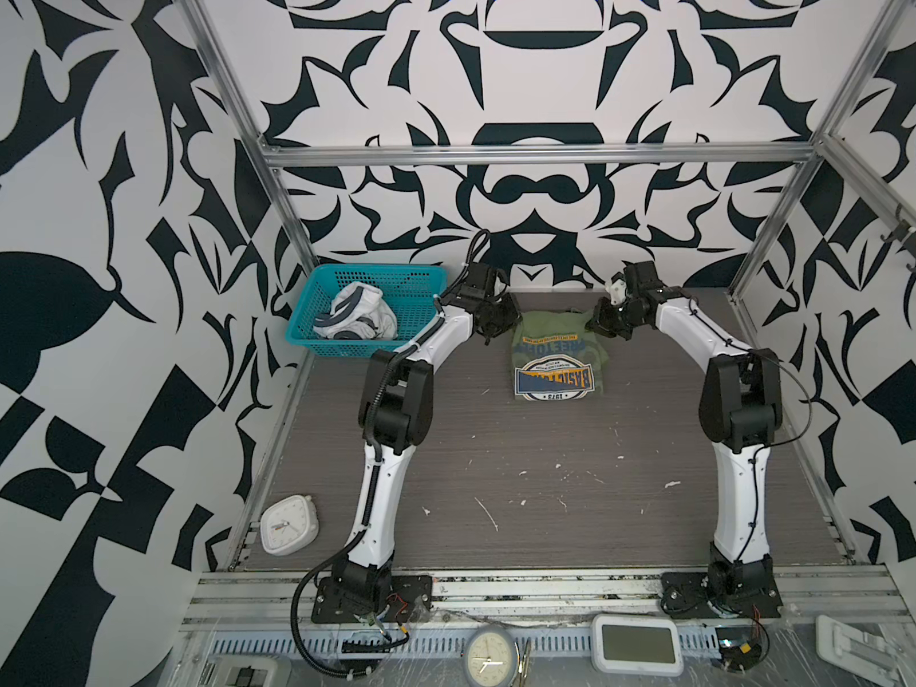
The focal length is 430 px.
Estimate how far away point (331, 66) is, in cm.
83.4
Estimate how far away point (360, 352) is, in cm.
105.8
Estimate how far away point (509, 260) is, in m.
1.20
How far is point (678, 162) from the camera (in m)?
0.99
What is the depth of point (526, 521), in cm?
84.7
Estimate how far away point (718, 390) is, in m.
0.59
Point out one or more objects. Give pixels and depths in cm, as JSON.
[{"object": "white digital timer", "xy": [620, 645], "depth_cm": 67.3}, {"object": "white plastic bracket", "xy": [841, 646], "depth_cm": 68.8}, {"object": "round analog clock", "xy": [490, 652], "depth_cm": 66.9}]
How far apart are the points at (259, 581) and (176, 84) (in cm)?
89.8
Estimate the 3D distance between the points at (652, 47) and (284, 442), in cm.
111.7
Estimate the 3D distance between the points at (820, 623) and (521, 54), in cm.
112.5
